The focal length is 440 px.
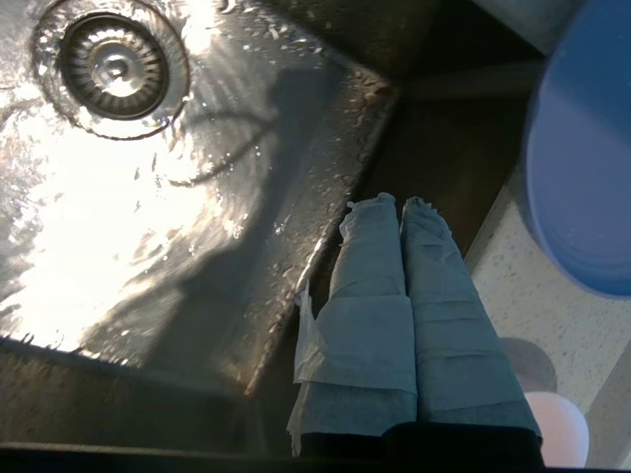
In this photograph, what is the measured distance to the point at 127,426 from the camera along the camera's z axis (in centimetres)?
41.7

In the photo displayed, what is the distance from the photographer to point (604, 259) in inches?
10.33

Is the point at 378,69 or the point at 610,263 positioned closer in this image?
the point at 610,263

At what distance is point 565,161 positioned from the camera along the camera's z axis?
0.790 ft

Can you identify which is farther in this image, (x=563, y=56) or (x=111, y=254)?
(x=111, y=254)

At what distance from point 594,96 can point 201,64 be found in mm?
324

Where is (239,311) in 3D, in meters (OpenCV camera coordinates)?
(-0.080, 0.080, 0.478)

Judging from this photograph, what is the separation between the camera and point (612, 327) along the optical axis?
1.000 feet

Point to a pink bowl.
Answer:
(560, 427)

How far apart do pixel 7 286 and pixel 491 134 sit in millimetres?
435

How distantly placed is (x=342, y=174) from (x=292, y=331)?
0.182 m

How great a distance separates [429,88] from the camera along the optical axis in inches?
15.66

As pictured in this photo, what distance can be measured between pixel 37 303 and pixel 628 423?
50.8 cm

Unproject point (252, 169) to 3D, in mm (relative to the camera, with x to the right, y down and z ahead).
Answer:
(-62, -66, 445)

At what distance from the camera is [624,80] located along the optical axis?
0.230 m

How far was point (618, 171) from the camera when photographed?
0.249m

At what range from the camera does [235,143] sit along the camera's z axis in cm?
43.6

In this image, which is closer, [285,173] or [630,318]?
[630,318]
